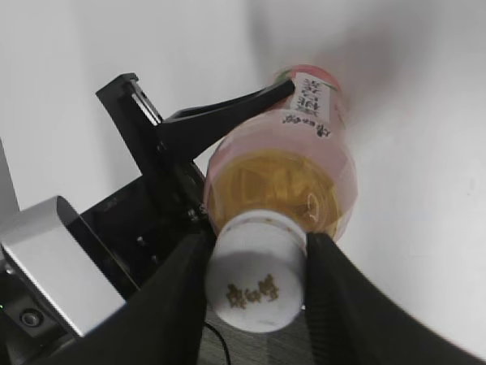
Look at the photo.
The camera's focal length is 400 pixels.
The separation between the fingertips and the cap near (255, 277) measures 0.01 m.
